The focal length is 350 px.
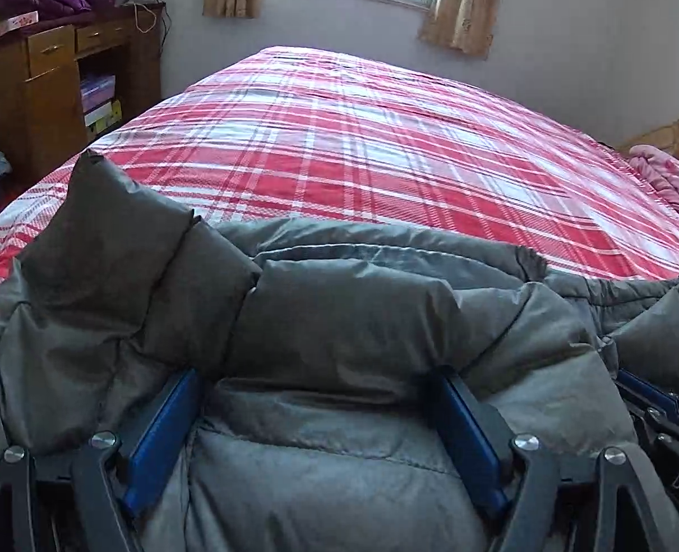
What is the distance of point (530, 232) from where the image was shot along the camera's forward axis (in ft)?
0.93

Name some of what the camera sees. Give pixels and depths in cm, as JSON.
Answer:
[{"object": "grey padded jacket", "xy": [366, 317], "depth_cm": 11.1}, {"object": "wooden cabinet", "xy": [45, 88], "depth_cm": 74.7}]

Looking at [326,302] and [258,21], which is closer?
[326,302]

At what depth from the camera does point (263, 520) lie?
0.07m

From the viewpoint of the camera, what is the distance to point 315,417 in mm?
102

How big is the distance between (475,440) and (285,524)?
54mm

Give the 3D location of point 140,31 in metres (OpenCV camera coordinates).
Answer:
(-0.995, -1.275, 1.209)

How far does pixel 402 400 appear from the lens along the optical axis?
0.366 ft

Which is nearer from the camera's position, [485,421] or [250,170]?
[485,421]

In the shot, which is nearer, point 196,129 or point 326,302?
point 326,302

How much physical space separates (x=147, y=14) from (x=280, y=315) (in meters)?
2.02

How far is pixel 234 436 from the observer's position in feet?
0.32

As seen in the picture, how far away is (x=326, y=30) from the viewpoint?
5.095 feet

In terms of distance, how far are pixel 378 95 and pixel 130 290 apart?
58.2 centimetres

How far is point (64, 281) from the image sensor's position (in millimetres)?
93

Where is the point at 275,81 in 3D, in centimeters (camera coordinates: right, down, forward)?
(-10.7, -34.1, 52.6)

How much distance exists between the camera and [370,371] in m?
0.11

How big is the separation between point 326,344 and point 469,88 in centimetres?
113.4
